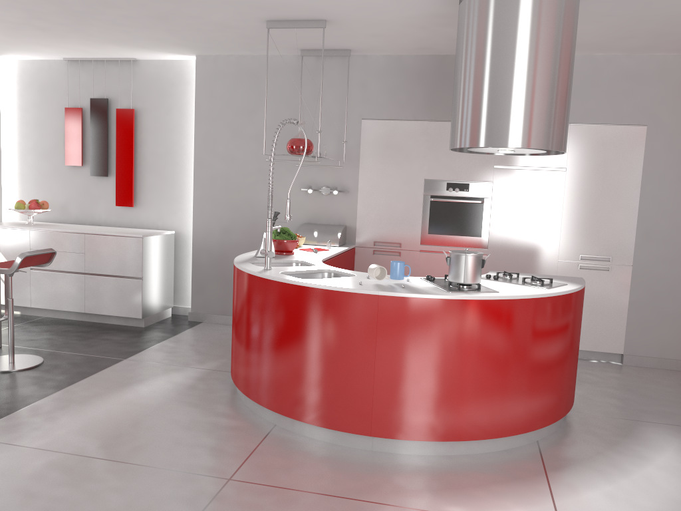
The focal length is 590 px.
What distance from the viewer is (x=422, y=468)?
301 centimetres

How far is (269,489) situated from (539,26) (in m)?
2.63

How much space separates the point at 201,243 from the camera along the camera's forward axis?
5.84 metres

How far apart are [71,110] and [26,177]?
3.07ft

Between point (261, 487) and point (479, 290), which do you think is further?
point (479, 290)

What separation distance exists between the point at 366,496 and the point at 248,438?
85 centimetres

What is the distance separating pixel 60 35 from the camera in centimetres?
513

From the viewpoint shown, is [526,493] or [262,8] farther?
[262,8]

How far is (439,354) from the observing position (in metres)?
3.06

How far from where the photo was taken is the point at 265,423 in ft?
11.4

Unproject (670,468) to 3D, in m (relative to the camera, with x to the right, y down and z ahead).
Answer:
(1.76, 1.13, 3.15)

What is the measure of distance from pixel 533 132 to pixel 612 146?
2.30 metres

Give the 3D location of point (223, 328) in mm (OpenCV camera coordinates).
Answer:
(-1128, 704, 5702)

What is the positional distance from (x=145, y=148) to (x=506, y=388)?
451 cm

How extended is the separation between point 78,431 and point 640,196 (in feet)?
14.9

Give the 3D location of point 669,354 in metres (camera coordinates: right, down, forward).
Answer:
(2.80, 0.84, 5.01)

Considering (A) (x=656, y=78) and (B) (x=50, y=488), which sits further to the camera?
(A) (x=656, y=78)

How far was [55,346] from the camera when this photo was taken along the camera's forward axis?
15.9 feet

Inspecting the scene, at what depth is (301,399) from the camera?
3282 mm

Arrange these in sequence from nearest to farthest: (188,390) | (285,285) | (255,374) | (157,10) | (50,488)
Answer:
(50,488), (285,285), (255,374), (188,390), (157,10)

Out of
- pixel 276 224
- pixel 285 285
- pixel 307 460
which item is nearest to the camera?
pixel 307 460

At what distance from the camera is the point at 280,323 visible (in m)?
3.34

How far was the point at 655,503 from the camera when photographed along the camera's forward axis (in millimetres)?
2771
